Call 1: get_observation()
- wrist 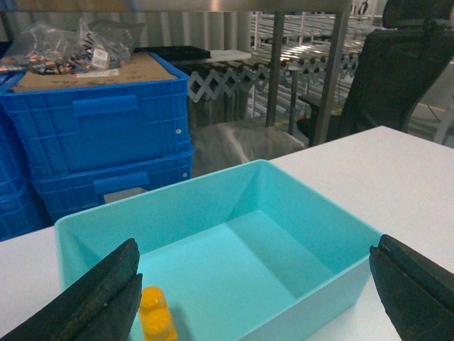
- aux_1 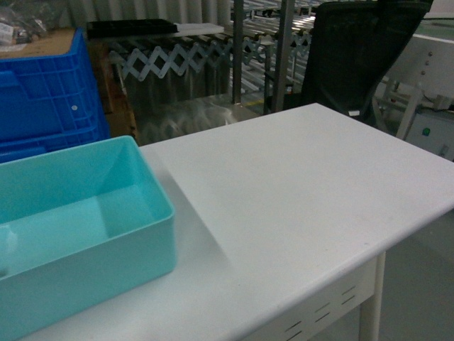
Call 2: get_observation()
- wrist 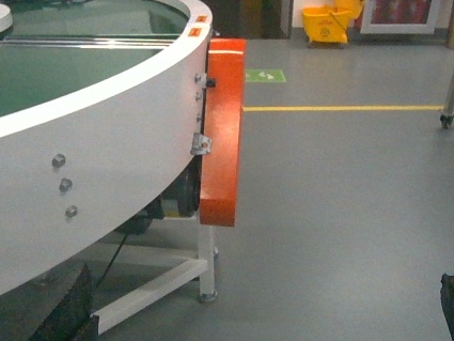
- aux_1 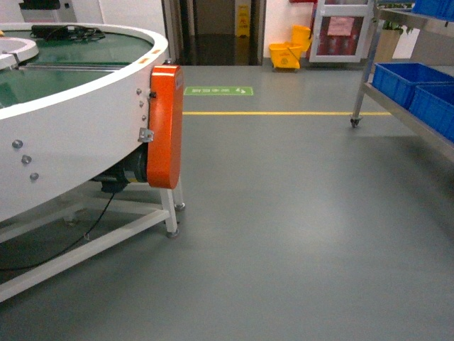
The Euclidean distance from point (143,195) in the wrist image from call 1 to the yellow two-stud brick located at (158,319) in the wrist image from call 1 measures 6.7 in.
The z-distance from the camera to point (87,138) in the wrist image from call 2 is 26.0 in.
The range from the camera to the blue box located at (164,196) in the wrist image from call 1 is 16.0 in.
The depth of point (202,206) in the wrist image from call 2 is 39.7 in.
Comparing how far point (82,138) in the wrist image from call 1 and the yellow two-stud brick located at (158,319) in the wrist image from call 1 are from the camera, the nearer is the yellow two-stud brick located at (158,319) in the wrist image from call 1.
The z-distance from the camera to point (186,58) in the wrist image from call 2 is 34.1 in.
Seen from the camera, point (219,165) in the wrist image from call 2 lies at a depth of 39.5 in.
